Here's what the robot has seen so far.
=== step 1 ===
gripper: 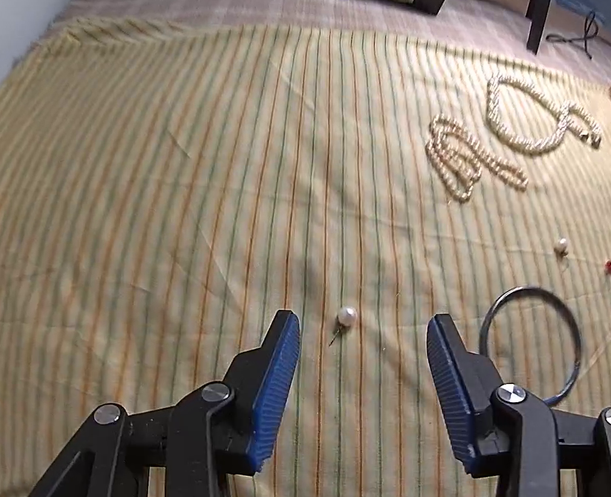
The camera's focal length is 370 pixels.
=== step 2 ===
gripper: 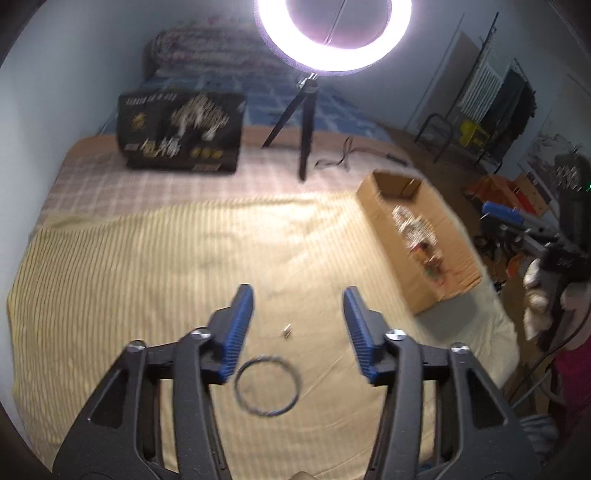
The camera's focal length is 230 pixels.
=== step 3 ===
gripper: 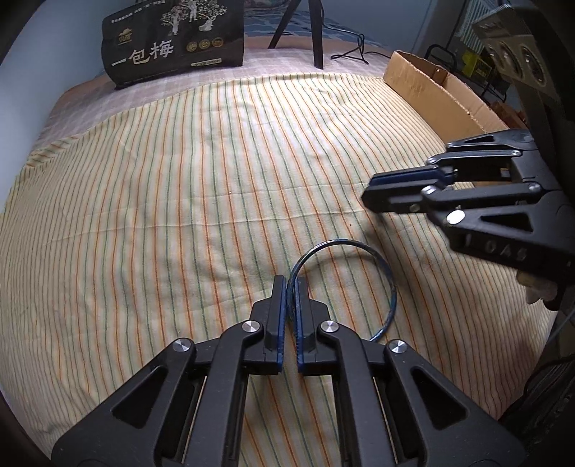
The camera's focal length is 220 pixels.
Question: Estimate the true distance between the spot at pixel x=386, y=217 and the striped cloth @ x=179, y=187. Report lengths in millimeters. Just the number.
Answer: 157

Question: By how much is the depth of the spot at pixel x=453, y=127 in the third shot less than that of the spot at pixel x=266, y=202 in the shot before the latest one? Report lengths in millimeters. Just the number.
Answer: 170

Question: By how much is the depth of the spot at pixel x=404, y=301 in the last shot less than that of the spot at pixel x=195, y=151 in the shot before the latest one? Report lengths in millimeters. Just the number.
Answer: 216

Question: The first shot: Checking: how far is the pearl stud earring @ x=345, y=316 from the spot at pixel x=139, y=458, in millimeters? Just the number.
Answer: 119

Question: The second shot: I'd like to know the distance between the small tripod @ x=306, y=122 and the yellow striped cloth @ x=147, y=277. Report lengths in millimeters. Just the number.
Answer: 362

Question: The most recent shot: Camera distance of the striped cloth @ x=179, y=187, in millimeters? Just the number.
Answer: 150

